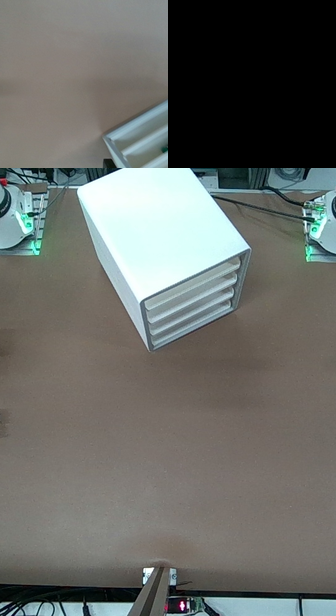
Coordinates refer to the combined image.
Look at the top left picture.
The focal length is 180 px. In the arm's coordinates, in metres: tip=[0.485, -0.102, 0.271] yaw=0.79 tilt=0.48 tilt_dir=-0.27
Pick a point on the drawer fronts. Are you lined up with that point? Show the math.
Drawer fronts: pixel (163, 142)
Spot straight below the gripper: (26, 65)
Error right in the picture ~ 0.329 m
Error up in the picture ~ -0.214 m
Picture right, in the arm's axes = (cos(yaw), sin(yaw)) = (cos(0.79), sin(0.79)) = (0.704, 0.710)
Picture up, in the arm's axes = (-sin(yaw), cos(yaw)) = (-0.710, 0.704)
Move = error right * picture right + error up * picture up = 0.329 * (0.704, 0.710) + (-0.214) * (-0.710, 0.704) = (0.384, 0.083) m
Target = tip + move = (0.485, -0.102) + (0.384, 0.083) = (0.869, -0.019) m
Distance to move = sqrt(0.384**2 + 0.083**2) = 0.393 m
Lined up (within 0.02 m)? 0.393 >= 0.02, so no
